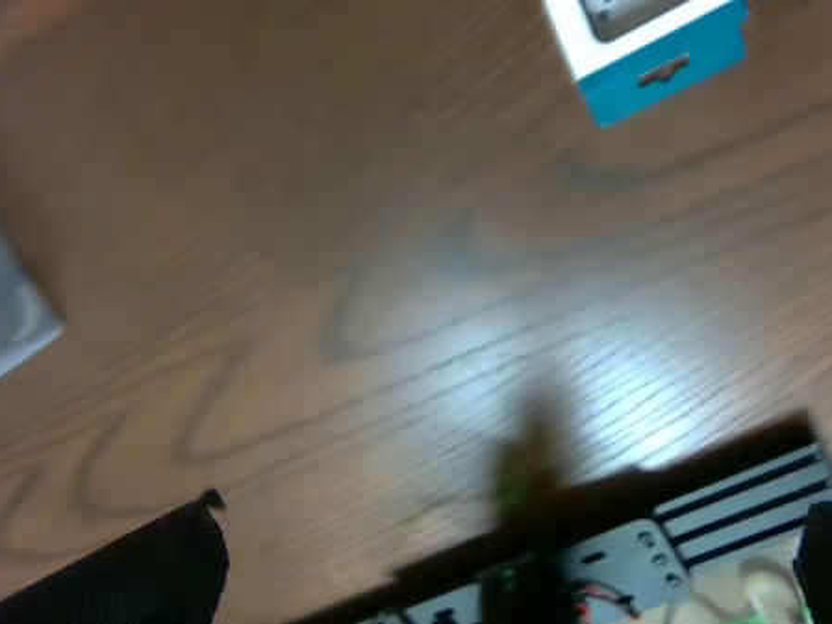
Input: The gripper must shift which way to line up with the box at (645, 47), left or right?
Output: right
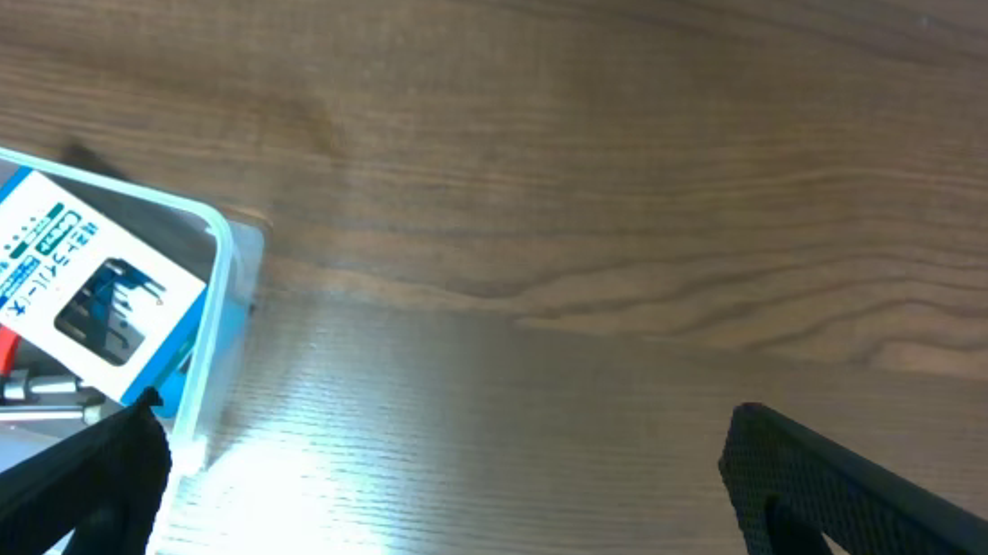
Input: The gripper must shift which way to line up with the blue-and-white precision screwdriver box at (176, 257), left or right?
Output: left
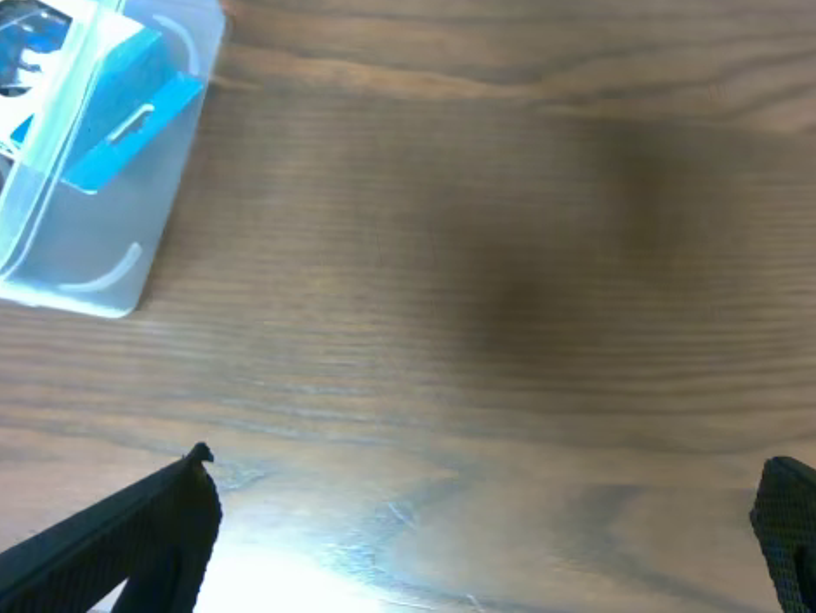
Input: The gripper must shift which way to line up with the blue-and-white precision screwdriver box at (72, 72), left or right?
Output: left
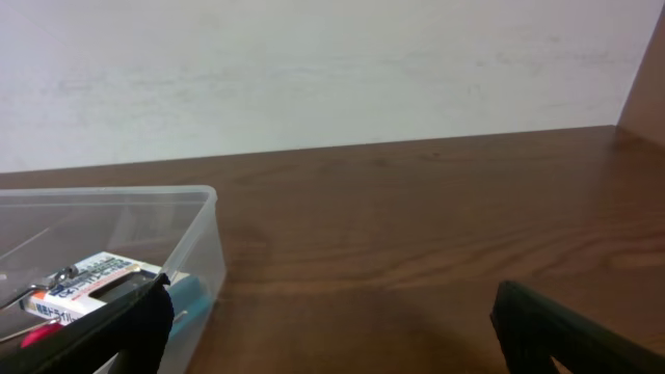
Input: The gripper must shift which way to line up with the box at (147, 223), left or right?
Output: left
